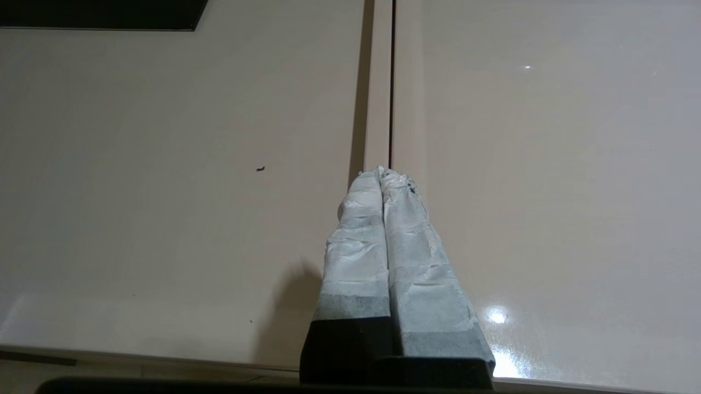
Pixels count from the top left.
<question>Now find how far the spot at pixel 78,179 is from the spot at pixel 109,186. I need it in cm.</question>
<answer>Roughly 2.7 cm.</answer>
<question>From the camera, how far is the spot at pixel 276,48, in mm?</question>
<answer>332 mm or so.</answer>
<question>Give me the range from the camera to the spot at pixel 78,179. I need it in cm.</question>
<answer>27.3 cm or so.</answer>
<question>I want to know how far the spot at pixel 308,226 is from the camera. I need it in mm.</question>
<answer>I'd estimate 249 mm.</answer>
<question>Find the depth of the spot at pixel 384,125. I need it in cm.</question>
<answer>I'd say 27.8 cm.</answer>
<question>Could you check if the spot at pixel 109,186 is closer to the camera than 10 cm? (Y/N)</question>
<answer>N</answer>
